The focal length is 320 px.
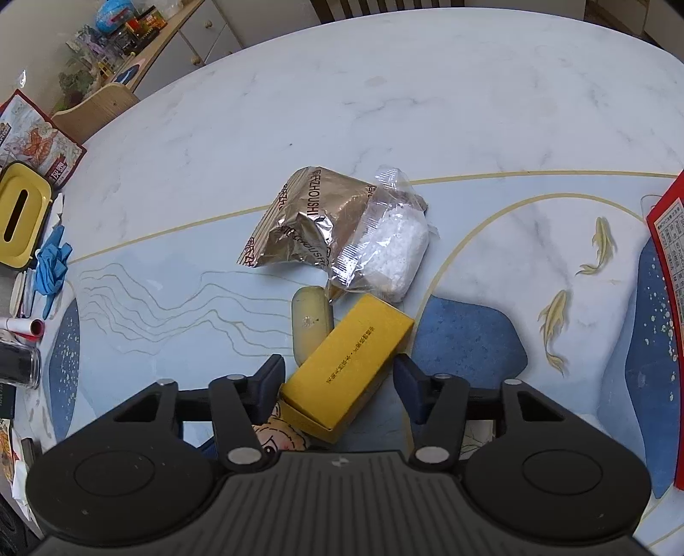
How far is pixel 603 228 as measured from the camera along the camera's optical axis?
0.164 m

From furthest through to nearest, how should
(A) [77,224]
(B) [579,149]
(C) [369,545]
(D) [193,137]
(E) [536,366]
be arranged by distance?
(A) [77,224] → (D) [193,137] → (B) [579,149] → (E) [536,366] → (C) [369,545]

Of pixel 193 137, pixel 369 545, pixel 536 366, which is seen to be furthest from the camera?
pixel 193 137

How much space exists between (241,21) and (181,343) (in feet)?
3.568

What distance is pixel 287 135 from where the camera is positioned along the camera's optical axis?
0.267 meters

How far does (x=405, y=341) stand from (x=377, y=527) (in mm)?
130

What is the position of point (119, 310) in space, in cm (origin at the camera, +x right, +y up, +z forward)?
(-21.7, -2.5, 26.3)

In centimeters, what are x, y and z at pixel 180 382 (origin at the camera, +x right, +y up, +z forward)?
(-12.1, -7.4, 21.6)

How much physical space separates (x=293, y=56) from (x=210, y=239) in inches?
10.07

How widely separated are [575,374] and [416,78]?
0.910 feet

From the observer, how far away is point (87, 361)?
0.258 metres

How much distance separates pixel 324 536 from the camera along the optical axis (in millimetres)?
37

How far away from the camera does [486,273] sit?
0.595ft

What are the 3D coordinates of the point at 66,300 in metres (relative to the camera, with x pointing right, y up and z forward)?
(-0.356, -0.020, 0.306)

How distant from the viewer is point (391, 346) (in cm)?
13.6

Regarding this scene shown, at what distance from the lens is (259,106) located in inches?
11.66

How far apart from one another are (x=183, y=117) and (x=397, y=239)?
350mm

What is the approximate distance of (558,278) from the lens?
166mm

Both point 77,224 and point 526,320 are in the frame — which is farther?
point 77,224

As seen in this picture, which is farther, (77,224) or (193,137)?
(77,224)

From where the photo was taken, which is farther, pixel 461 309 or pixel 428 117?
pixel 428 117

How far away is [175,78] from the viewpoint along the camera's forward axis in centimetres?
54.5
